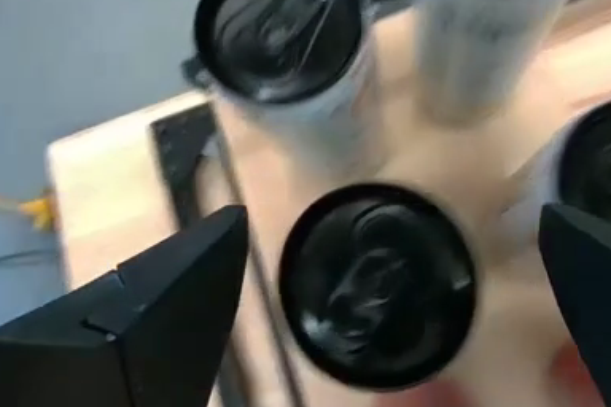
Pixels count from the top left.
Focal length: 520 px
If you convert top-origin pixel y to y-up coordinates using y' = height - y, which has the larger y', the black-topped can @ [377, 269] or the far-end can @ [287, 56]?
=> The far-end can.
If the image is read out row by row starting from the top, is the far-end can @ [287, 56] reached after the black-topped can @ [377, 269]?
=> No.
